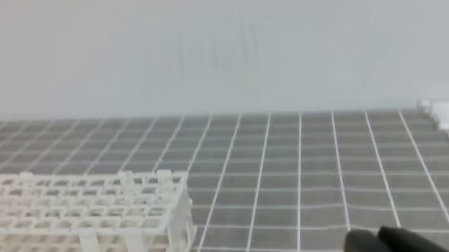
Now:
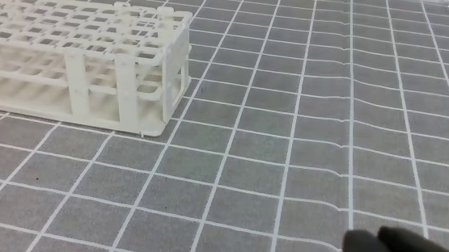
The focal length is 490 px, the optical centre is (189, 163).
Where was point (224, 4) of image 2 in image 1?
[218, 143]
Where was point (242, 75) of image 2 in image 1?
[243, 215]
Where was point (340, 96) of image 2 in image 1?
[337, 225]
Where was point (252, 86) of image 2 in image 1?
[254, 226]
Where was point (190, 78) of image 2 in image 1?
[196, 227]
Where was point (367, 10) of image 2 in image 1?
[349, 128]
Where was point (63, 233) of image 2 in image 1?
out of view
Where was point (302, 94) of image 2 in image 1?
[301, 228]
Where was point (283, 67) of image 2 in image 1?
[280, 201]
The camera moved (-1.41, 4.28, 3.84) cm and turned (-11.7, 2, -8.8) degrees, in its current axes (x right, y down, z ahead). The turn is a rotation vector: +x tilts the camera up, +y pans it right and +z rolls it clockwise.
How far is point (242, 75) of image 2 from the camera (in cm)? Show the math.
Same point in image 1: (243, 215)
Lens distortion: small
Without the rotation = (243, 215) rotated by (11.7, -2, 8.8) degrees = (225, 121)
Parallax in y = 121 - 75 = 46 px
Pixels from centre = 121 - 163 = -42 px
Depth = (focal length · move down - pixels from centre · move ahead) / parallax = (490 · 4.28 - (-42) · 3.84) / 46 = (2097.2 - (-161.28)) / 46 = 2258.48 / 46 = 49.1 cm
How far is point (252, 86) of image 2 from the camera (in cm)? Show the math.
Same point in image 1: (254, 226)
Lens distortion: small
Without the rotation = (254, 226) rotated by (11.7, -2, 8.8) degrees = (234, 134)
Parallax in y = 134 - 86 = 48 px
Pixels from centre = 134 - 163 = -29 px
Depth = (focal length · move down - pixels from centre · move ahead) / parallax = (490 · 4.28 - (-29) · 3.84) / 48 = (2097.2 - (-111.36)) / 48 = 2208.56 / 48 = 46.0 cm
